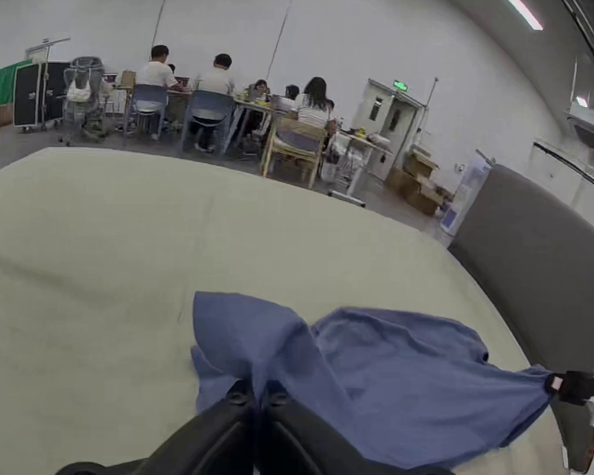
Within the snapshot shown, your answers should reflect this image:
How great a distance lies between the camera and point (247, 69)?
4504 millimetres

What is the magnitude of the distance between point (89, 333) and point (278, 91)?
563.3 centimetres

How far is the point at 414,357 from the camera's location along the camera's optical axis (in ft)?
1.061

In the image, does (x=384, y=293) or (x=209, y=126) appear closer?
(x=384, y=293)

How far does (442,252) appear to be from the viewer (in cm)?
103.9

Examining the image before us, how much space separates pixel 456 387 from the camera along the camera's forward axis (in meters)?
0.271

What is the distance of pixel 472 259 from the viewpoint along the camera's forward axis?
0.991 m

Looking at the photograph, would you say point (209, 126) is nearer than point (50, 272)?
No

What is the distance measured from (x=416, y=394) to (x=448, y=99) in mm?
7269

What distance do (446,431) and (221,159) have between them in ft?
10.536

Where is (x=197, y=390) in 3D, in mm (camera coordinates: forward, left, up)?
(229, 108, -171)

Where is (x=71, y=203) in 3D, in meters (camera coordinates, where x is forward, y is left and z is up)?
(0.427, 0.521, 0.104)

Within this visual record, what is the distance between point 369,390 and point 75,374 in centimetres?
33.4

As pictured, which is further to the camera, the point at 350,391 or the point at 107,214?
the point at 107,214

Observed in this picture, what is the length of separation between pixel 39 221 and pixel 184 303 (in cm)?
40.3

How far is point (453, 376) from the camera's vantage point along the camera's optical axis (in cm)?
29.7

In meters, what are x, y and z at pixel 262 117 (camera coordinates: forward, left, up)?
(3.744, 0.494, 1.926)

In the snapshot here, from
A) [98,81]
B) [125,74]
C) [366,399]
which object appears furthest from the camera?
[125,74]

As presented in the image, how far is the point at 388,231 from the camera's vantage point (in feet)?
3.142

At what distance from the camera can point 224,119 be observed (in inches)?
97.88

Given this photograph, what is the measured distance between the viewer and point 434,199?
15.855 feet

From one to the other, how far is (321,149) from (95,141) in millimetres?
2897

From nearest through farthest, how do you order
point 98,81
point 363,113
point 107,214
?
1. point 107,214
2. point 98,81
3. point 363,113
